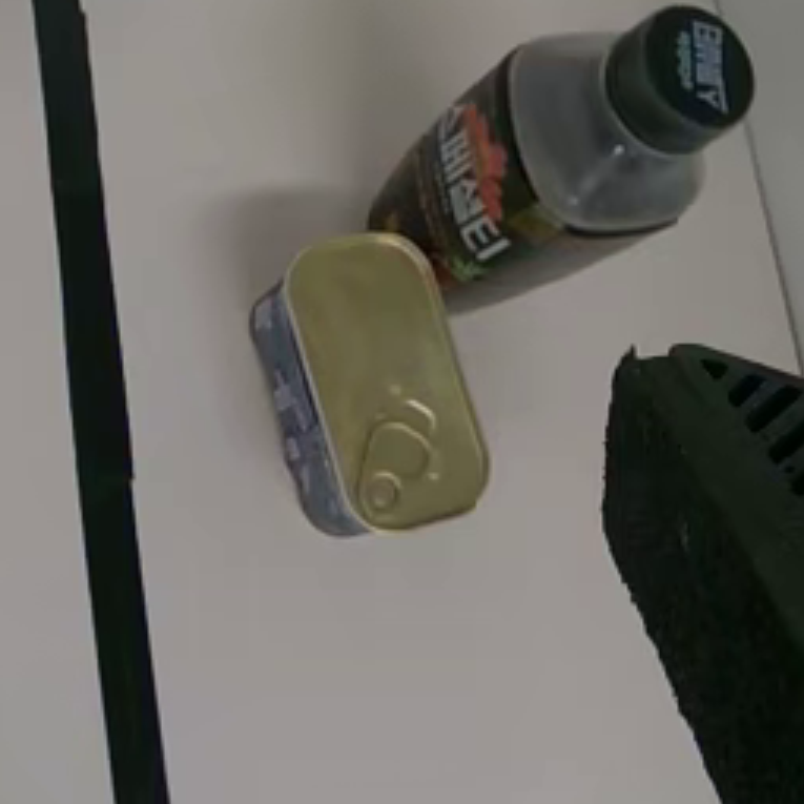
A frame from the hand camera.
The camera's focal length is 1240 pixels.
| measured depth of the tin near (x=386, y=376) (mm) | 419 |
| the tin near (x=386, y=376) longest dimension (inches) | 3.9 |
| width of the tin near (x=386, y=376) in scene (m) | 0.066 |
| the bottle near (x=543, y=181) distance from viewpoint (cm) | 37.2 |
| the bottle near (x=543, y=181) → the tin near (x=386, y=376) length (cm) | 8.8 |
